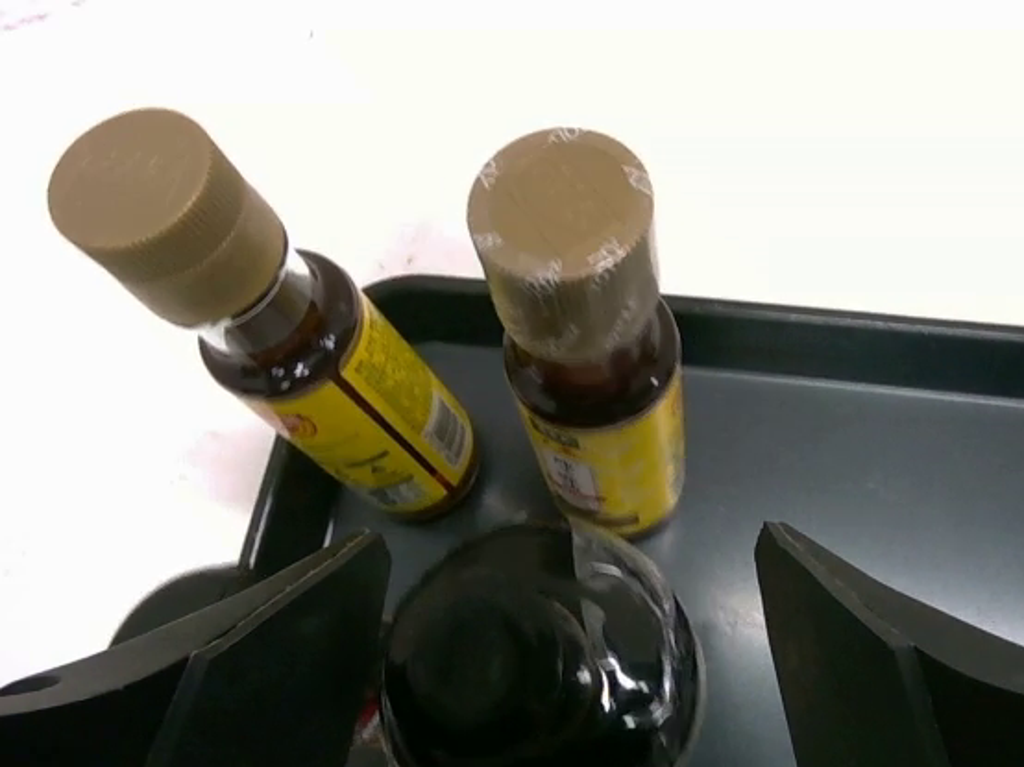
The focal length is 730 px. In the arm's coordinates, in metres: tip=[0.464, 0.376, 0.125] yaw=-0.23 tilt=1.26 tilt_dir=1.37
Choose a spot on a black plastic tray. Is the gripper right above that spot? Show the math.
Black plastic tray: pixel (960, 352)
Going straight down, the gripper lands at: (570, 544)
Offset right in the picture: about 0.118 m
Offset up in the picture: about 0.078 m
Picture right, in the arm's axes = (cos(yaw), sin(yaw)) = (cos(-0.23), sin(-0.23)) = (0.974, -0.228)
Picture up, in the arm's axes = (-sin(yaw), cos(yaw)) = (0.228, 0.974)
Move = offset right * picture right + offset up * picture up = 0.118 * (0.974, -0.228) + 0.078 * (0.228, 0.974) = (0.133, 0.049) m
Target = tip + move = (0.464, 0.376) + (0.133, 0.049) = (0.597, 0.425) m
Distance to move = sqrt(0.133^2 + 0.049^2) = 0.142 m
Lined up (within 0.02 m)? 0.142 >= 0.02, so no
